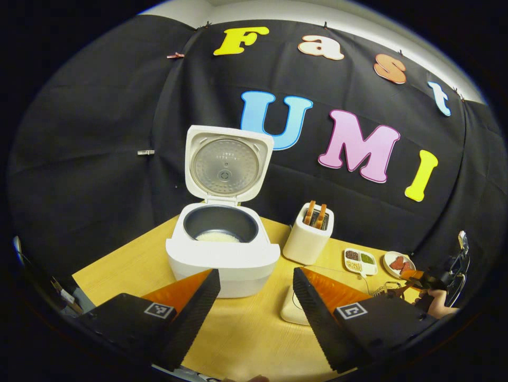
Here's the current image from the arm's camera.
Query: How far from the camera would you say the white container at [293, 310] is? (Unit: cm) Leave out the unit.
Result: 30.4
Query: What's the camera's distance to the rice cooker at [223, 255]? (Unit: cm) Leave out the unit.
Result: 27.8
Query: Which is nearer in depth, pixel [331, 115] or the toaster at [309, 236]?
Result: toaster at [309, 236]
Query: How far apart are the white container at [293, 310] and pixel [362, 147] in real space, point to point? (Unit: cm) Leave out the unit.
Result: 73.2
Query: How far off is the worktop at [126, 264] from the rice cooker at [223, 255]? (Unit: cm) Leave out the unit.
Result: 37.1
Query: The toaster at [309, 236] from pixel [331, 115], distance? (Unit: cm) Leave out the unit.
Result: 57.9
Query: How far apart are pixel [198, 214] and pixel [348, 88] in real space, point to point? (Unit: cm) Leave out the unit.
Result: 85.2
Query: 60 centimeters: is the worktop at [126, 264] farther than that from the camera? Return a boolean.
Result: False
